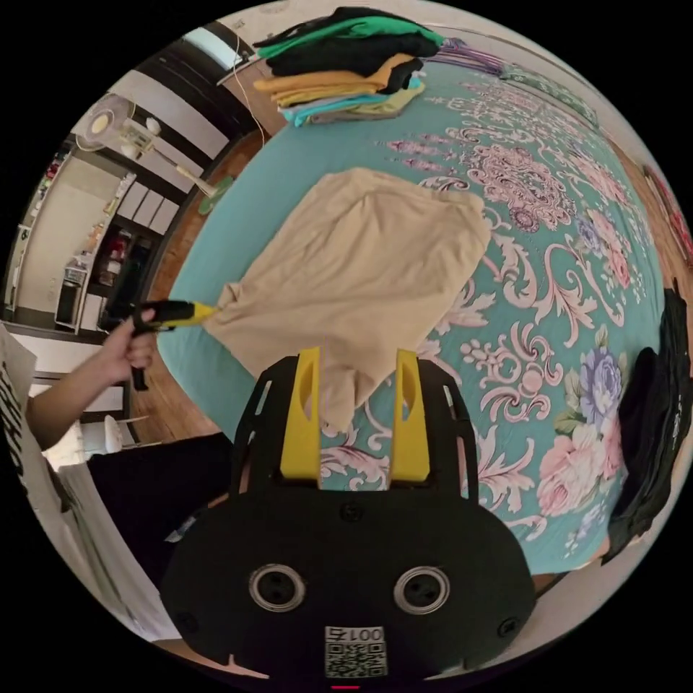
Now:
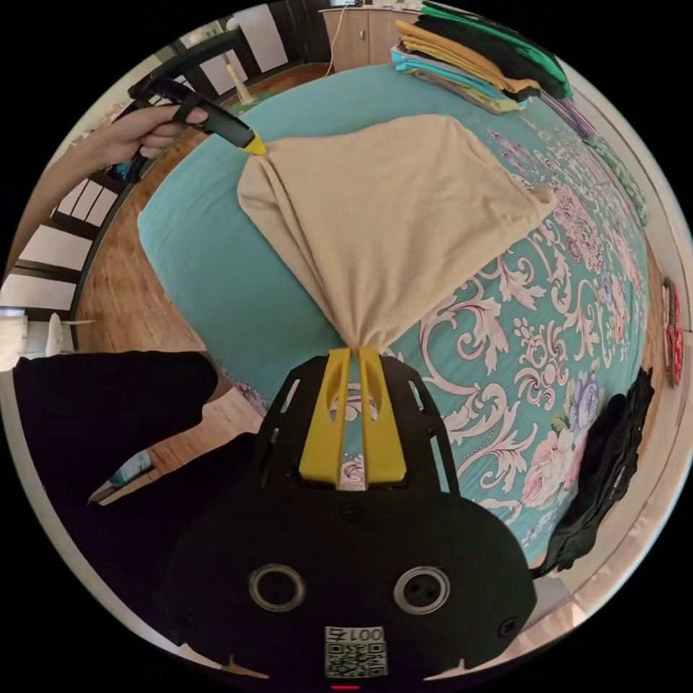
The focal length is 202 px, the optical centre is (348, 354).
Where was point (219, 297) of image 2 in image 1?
[226, 407]
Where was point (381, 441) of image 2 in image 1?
moved
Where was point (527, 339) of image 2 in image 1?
[484, 361]
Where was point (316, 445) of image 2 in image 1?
moved
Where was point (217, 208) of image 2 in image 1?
[205, 340]
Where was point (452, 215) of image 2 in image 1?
[360, 280]
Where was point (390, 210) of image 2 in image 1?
[308, 306]
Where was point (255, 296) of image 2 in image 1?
[245, 403]
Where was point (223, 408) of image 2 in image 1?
hidden
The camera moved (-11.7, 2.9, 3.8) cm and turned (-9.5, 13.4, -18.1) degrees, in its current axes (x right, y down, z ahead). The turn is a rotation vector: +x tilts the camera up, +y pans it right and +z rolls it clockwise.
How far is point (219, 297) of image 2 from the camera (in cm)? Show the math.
Match in image 1: (226, 407)
Lens distortion: too large to triangulate
Depth by eye ≈ 18.7 cm
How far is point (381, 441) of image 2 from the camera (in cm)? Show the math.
Match in image 1: it moved, so can't triangulate
Depth by eye ≈ 6.9 cm
